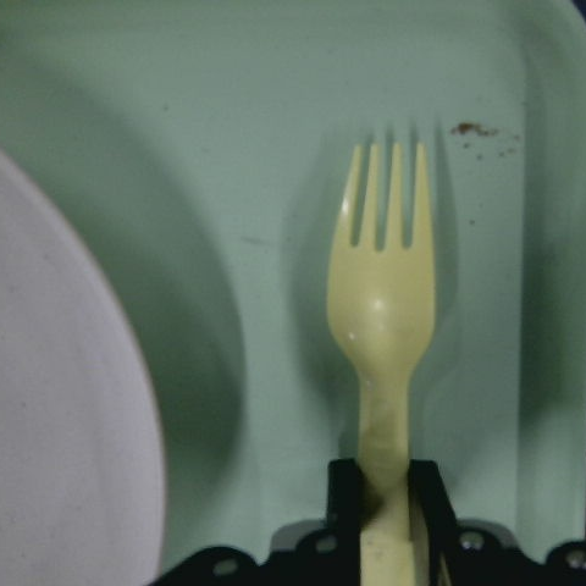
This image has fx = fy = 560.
What tool-frame translation puts the tip on the tray @ column 189, row 131? Shift 5.0 cm to the left, 10.1 cm up and 1.1 cm back.
Which is closer to your fingertips, the fork or the plate @ column 57, row 482? The fork is closer.
